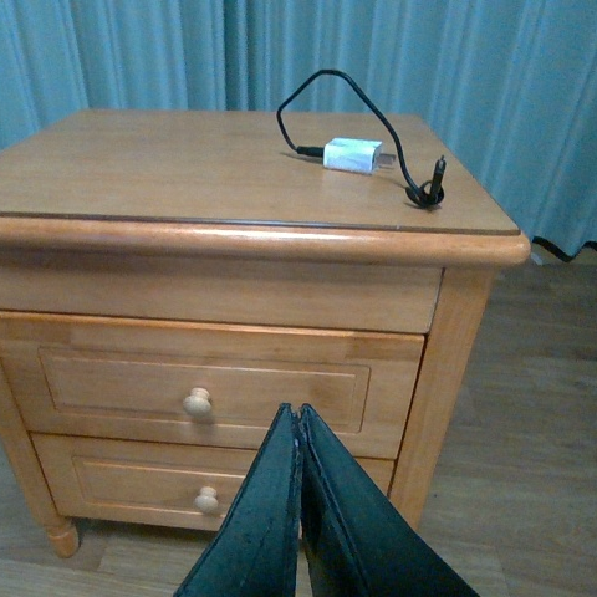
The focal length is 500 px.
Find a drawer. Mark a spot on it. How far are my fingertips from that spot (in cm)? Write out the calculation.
Where the fingertips would meet: pixel (282, 415), depth ~ 10.0 cm
Drawer: pixel (86, 376), depth ~ 45.5 cm
Ahead = object depth - fingertip depth = 45.5 - 10.0 = 35.5 cm
Right of the fingertips ~ -15.2 cm
Down from the fingertips ~ 4.4 cm
Total distance = sqrt(ahead**2 + right**2 + down**2) = sqrt(35.5**2 + (-15.2)**2 + 4.4**2) = 38.9 cm
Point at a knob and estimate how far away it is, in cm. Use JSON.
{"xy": [205, 500], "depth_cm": 51.8}
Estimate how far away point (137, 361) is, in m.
0.439
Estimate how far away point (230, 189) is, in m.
0.412
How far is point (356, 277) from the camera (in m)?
0.371
